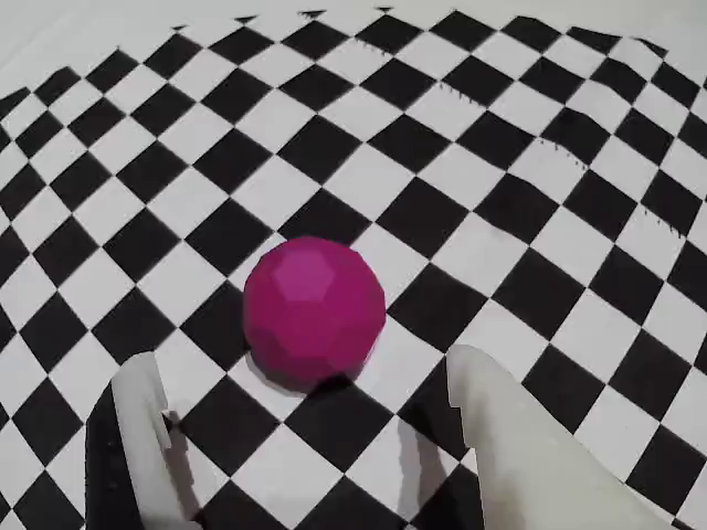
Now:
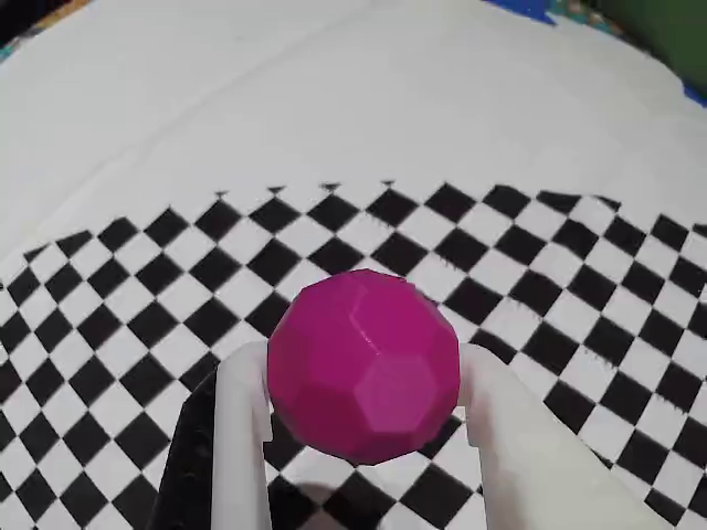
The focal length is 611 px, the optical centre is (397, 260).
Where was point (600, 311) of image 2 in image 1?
[658, 165]
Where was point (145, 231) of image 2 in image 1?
[87, 78]
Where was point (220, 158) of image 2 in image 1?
out of view
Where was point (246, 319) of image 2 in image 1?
[196, 165]
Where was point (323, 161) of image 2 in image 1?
out of view
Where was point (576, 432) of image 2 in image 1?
[640, 318]
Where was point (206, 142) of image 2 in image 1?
out of view
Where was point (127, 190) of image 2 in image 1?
[74, 40]
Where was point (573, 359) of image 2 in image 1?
[631, 221]
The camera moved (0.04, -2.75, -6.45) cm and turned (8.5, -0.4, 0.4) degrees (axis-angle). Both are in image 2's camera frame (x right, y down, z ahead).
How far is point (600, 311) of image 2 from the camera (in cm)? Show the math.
Match in image 1: (658, 165)
Lens distortion: too large to triangulate
Estimated depth: about 25.5 cm
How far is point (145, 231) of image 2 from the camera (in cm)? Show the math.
Match in image 1: (87, 78)
Lens distortion: too large to triangulate
Estimated depth: about 28.0 cm
